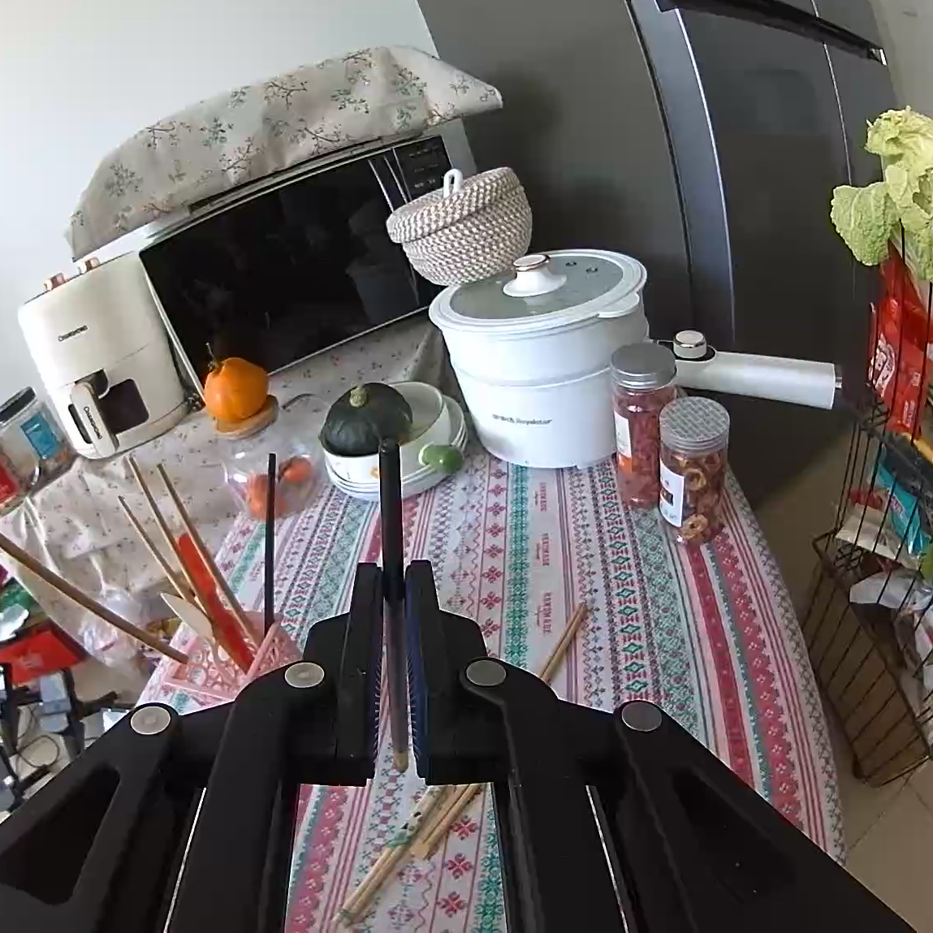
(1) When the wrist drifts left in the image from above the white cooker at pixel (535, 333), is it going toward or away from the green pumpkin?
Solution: toward
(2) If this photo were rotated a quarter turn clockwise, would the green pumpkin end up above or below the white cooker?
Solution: above
